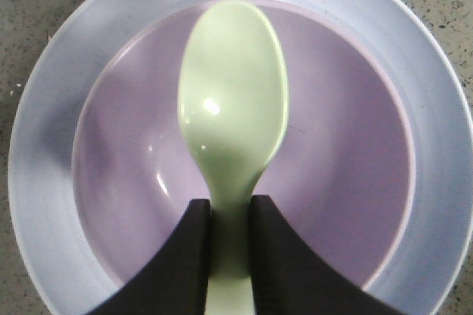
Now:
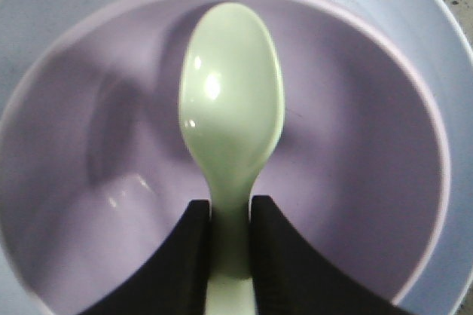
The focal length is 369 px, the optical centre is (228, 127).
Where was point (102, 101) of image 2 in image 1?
[138, 112]
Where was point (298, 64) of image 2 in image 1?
[302, 81]
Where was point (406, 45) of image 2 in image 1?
[396, 64]
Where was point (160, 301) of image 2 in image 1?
on the gripper
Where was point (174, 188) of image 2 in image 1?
[197, 186]
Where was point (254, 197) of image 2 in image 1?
on the gripper
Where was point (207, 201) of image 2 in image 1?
on the gripper
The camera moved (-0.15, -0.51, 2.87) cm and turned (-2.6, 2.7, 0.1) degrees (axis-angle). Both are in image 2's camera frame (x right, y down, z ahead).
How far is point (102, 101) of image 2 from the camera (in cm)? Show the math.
Match in image 1: (138, 112)
Lens distortion: small
Without the rotation = (138, 112) rotated by (2.6, -2.7, -0.1) degrees = (119, 95)
Disparity in x = 119 - 102 = 17 px
Pixels from centre = 119 - 228 = -109 px
Depth = (focal length * move right - pixels from centre * move ahead) / disparity = (369 * (-0.15) - (-109) * 2.87) / 17 = (-55.35 - (-312.83)) / 17 = 257.48 / 17 = 15.1 cm
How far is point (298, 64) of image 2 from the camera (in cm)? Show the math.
Match in image 1: (302, 81)
Lens distortion: small
Without the rotation = (302, 81) rotated by (2.6, -2.7, -0.1) degrees = (284, 64)
Disparity in x = 284 - 298 = -14 px
Pixels from centre = 284 - 228 = 56 px
Depth = (focal length * move right - pixels from centre * move ahead) / disparity = (369 * (-0.15) - 56 * 2.87) / (-14) = (-55.35 - 160.72) / (-14) = -216.07 / (-14) = 15.4 cm
